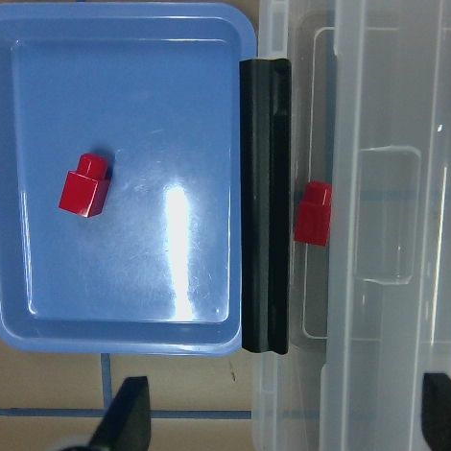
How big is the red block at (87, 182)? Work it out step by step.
Physical span ≈ 5.8 cm
Endpoints: (78, 214), (95, 155)
Apparent span = √((95 - 78)² + (214 - 155)²) = 61 px
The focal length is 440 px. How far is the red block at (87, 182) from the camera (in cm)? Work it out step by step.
Depth = focal length × physical span / apparent span = 440 × 5.8 / 61 = 41.8 cm
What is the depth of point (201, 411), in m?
0.480
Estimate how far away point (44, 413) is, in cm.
48.9
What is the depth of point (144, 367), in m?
0.475
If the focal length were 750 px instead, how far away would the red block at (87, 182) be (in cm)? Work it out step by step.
Depth = focal length × physical span / apparent span = 750 × 5.8 / 61 = 71.3 cm
